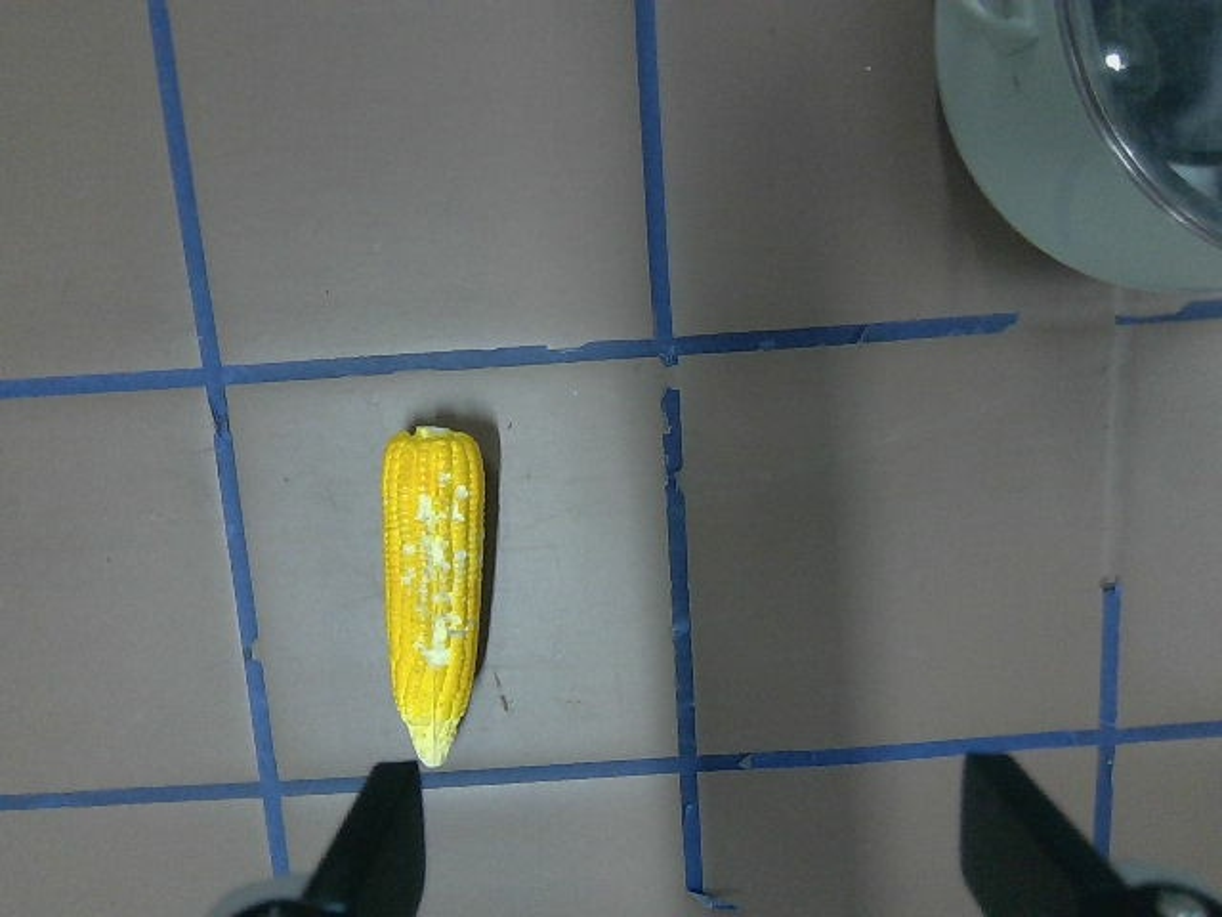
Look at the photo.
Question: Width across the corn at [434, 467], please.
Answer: 4.7 centimeters

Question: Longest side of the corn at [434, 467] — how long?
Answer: 18.3 centimeters

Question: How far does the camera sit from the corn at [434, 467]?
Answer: 43.5 centimeters

